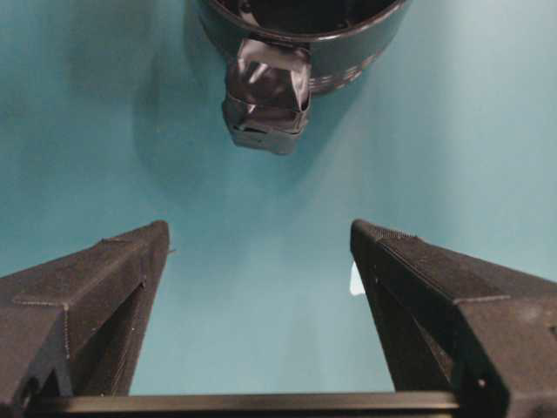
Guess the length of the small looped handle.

About 0.030 m.

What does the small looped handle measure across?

About 0.021 m.

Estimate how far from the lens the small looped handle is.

About 0.139 m.

